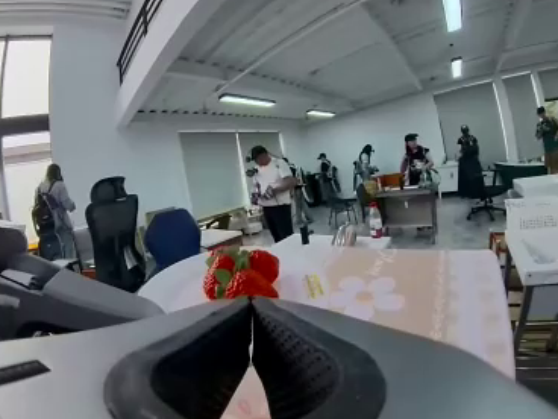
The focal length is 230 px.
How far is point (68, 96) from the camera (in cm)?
328.3
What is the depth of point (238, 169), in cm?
543.4
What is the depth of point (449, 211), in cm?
343.0
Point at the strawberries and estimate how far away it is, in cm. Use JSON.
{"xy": [241, 278], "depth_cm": 15.1}
